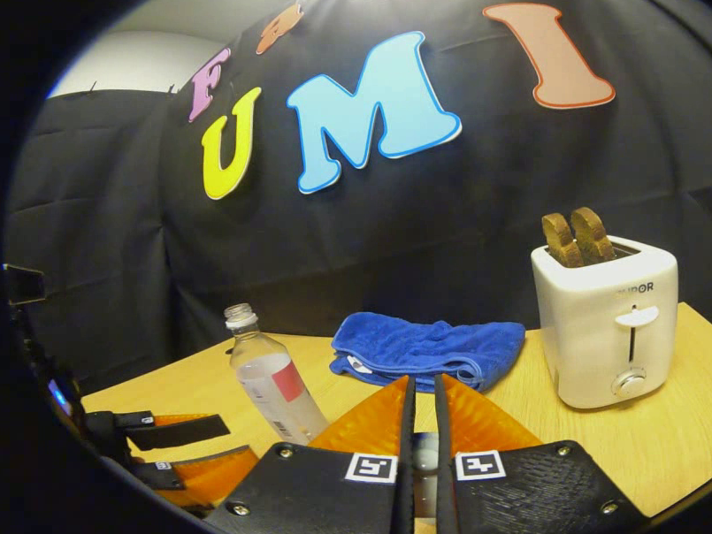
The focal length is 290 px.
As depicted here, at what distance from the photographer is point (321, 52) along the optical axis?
485 millimetres

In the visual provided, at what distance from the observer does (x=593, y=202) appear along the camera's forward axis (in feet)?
0.994

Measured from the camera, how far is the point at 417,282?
493mm

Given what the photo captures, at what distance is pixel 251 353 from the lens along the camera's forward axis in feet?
0.723

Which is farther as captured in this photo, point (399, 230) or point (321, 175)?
point (321, 175)

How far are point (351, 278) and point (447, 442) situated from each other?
493 mm

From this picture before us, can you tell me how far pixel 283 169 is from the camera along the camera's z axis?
582 millimetres

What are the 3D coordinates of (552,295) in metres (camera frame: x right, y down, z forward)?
(0.169, 0.031, 0.201)

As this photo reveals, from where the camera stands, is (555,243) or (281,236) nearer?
(555,243)

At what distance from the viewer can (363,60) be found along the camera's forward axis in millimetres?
433

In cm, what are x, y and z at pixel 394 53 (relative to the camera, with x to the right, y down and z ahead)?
(4.2, -46.3, 39.1)

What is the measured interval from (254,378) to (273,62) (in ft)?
2.749

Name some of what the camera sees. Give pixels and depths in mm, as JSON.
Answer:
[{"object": "toaster", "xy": [606, 329], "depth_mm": 145}, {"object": "bottle", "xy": [270, 382], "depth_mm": 214}]

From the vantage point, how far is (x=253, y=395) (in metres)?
0.216

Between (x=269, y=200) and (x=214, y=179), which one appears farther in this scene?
(x=214, y=179)

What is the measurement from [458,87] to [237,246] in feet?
2.164

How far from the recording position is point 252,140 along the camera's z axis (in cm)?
61.2

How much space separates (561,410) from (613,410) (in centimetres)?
5.8
